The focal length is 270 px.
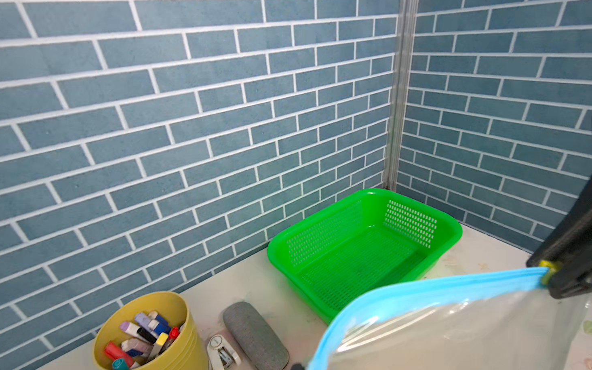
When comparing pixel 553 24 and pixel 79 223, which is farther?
pixel 553 24

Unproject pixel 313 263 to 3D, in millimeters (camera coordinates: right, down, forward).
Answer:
(42, 178, 632)

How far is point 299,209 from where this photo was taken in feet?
2.508

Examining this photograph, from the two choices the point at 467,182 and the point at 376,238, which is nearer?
the point at 376,238

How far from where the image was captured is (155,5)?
0.440 m

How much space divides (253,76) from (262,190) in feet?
0.780

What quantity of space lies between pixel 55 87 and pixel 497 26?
0.816 meters

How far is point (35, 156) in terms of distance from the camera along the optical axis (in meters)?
0.407

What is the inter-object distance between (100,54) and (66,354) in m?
0.503

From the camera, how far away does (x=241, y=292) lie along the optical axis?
583 millimetres

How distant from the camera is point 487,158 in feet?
2.265

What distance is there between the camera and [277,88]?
0.605 m

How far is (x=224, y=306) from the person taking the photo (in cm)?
55.2

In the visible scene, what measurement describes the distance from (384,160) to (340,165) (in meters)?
0.215

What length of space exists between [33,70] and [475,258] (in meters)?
0.852

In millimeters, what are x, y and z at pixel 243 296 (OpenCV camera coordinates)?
(-113, 227, 571)

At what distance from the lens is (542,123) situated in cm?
58.4

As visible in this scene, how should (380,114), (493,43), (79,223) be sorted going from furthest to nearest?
(380,114)
(493,43)
(79,223)

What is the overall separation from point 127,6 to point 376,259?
624 millimetres

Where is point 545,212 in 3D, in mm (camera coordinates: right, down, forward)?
(592, 62, 619)

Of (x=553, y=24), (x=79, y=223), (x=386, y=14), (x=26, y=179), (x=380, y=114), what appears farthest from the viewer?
(x=380, y=114)

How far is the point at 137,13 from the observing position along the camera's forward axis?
1.410ft

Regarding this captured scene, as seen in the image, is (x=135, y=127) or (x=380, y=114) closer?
(x=135, y=127)
